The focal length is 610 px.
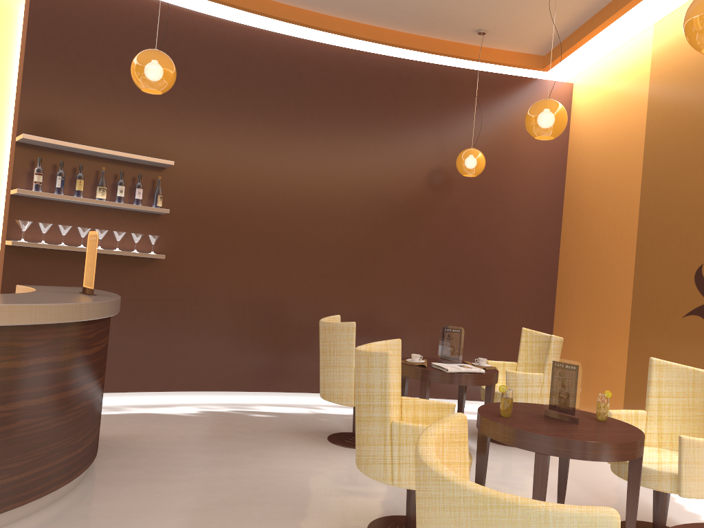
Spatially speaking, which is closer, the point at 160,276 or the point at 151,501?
the point at 151,501

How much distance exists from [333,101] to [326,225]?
52.2 inches

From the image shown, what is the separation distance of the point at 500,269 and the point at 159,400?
3.89m

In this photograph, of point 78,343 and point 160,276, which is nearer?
point 78,343

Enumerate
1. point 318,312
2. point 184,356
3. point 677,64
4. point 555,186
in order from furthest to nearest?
point 555,186
point 318,312
point 184,356
point 677,64

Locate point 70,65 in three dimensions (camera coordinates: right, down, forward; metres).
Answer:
(-2.46, -1.73, 5.33)

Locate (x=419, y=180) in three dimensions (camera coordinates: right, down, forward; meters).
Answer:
(0.75, -0.92, 6.72)

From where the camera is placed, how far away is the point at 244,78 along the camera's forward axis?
242 inches

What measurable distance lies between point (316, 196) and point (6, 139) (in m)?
2.99

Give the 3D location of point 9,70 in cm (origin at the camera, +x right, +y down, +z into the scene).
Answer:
(-321, -181, 572)

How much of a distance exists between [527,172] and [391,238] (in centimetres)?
176

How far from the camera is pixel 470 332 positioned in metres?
6.81

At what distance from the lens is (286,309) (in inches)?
250

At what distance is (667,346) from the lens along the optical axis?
4.89 meters

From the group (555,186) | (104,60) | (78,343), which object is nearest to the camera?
(78,343)

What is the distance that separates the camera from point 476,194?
684 centimetres

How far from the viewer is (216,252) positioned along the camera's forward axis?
6.07 meters

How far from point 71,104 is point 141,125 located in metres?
0.62

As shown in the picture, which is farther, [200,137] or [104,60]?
[200,137]

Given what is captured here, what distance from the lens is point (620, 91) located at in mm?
5957

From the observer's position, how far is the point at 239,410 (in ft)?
19.0

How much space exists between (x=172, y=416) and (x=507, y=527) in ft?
15.6

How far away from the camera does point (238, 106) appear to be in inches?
241
